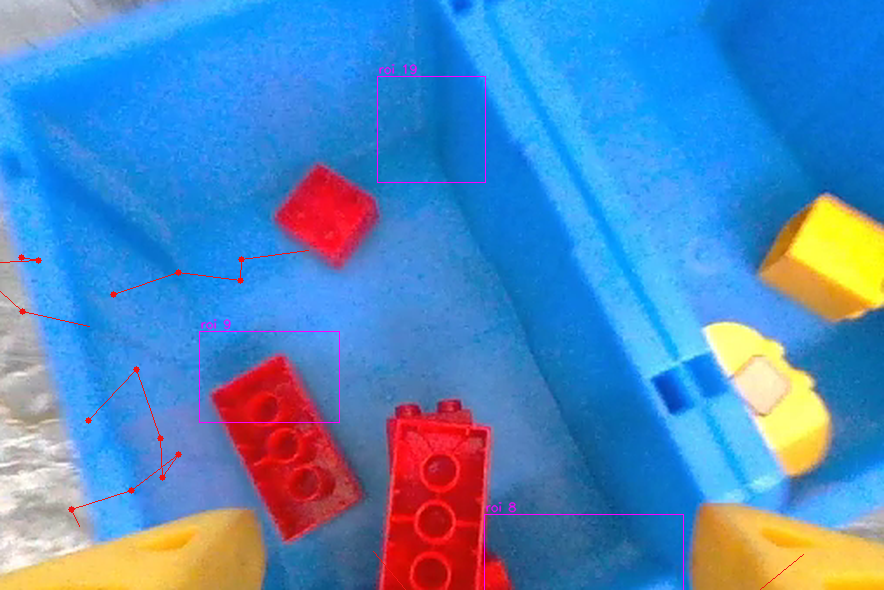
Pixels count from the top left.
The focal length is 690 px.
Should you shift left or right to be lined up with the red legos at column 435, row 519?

left

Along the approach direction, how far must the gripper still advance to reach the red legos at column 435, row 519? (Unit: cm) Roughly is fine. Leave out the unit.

10

